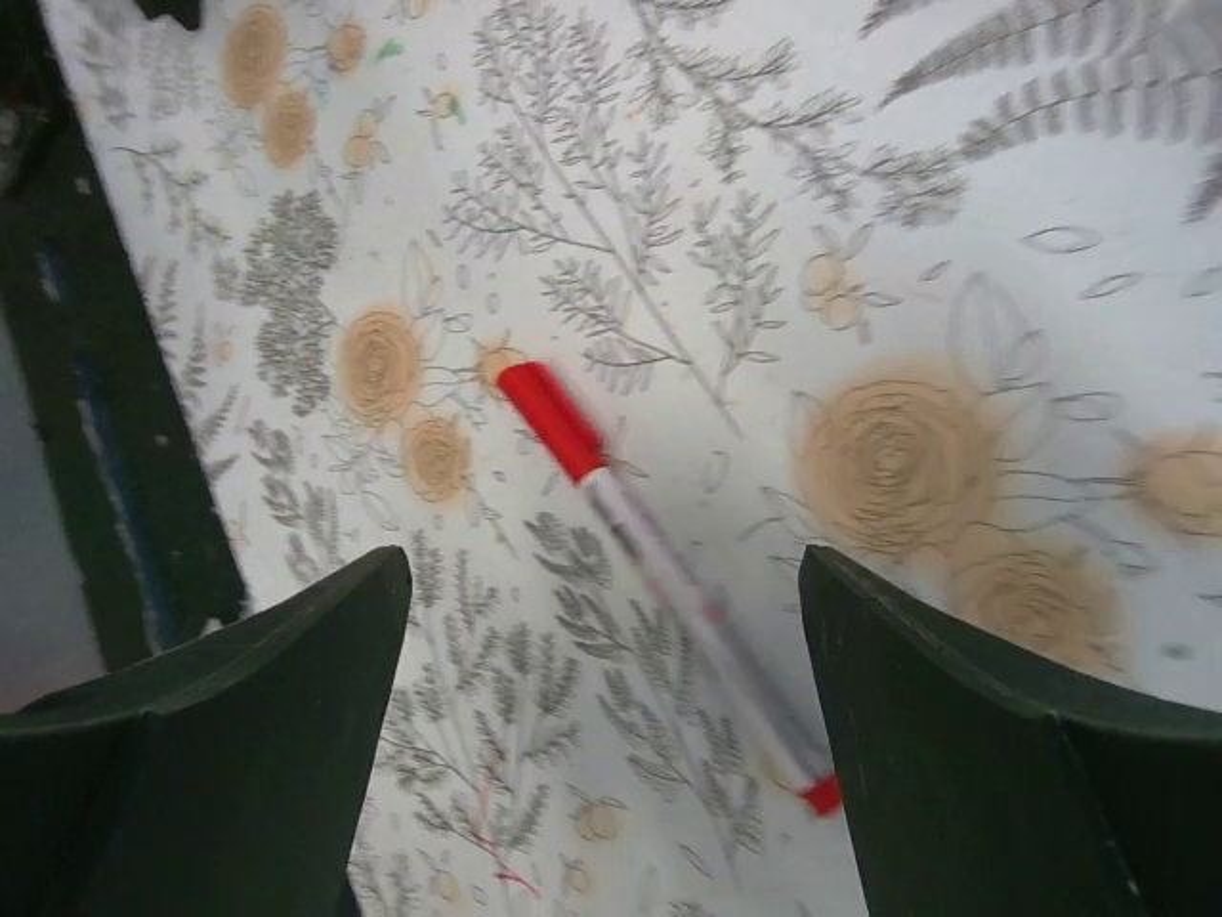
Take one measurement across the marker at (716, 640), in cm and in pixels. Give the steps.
Physical span ≈ 13.9 cm
Edges: (518, 365), (836, 806)
Span in pixels = √((836 - 518)² + (806 - 365)²) = 544 px
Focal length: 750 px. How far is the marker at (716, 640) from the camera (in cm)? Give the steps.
Distance from the camera = focal length × physical span / span in pixels = 750 × 13.9 / 544 = 19.2 cm
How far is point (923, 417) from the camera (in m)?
0.166
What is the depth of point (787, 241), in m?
0.182
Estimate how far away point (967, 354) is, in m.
0.161
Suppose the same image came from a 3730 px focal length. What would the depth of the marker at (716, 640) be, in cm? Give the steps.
Distance from the camera = focal length × physical span / span in pixels = 3730 × 13.9 / 544 = 95.3 cm
